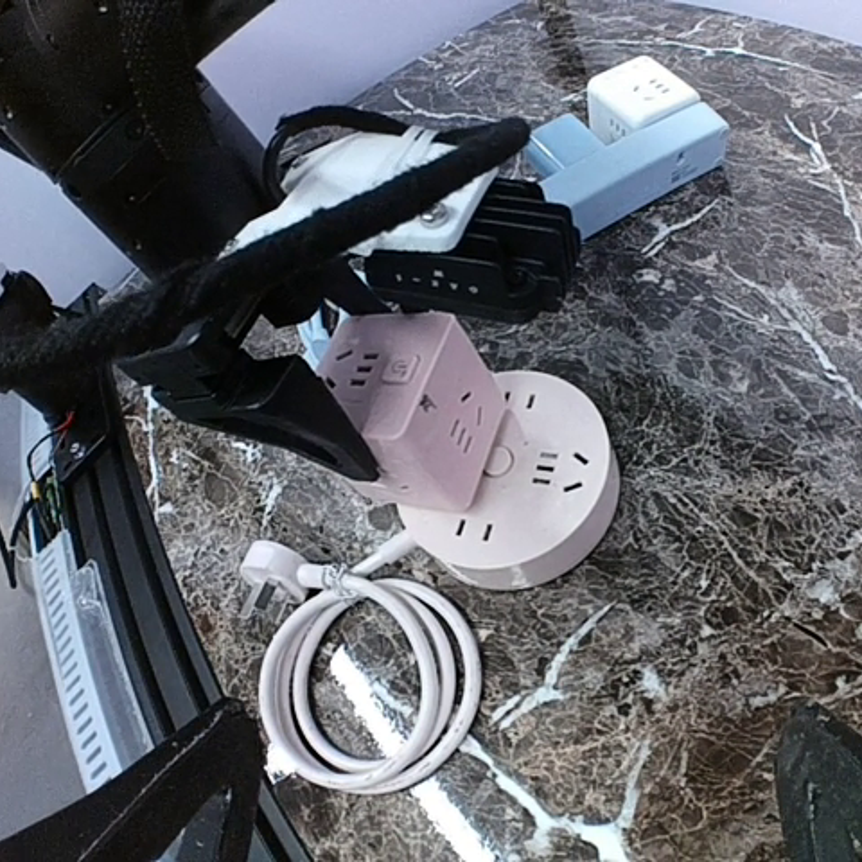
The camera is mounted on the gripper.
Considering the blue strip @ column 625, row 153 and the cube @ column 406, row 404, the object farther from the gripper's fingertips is the blue strip.
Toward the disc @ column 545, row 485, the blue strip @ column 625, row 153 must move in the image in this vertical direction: down.
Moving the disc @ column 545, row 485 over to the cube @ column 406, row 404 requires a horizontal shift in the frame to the left.
